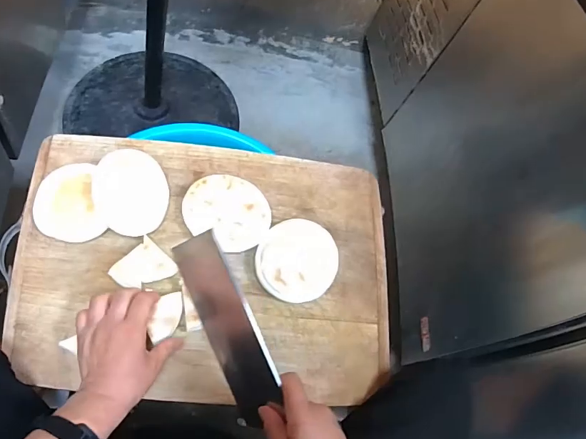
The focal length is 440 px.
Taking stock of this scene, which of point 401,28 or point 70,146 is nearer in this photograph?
point 70,146

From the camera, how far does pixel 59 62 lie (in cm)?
100.6

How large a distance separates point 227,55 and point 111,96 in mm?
370

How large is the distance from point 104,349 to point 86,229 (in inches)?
6.37

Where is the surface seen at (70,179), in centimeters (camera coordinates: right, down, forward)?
(-26.1, -5.3, 47.4)

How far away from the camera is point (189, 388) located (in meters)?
0.463

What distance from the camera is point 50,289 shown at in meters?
0.455

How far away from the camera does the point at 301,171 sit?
626 millimetres

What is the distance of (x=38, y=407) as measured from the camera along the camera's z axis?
391 millimetres

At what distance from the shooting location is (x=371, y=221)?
0.640m

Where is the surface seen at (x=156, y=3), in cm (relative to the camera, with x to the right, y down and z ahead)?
(-22.4, -38.9, 68.6)

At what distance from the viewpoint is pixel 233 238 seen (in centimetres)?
53.0

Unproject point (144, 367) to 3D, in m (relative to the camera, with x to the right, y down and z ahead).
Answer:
(-0.144, 0.146, 0.397)

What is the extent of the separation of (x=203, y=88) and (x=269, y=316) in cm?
73.2

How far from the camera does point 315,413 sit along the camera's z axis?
354 mm

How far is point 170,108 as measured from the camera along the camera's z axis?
0.974 meters

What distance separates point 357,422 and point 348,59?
3.797 ft

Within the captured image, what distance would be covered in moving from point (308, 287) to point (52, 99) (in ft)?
2.687

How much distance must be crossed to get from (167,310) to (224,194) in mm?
163
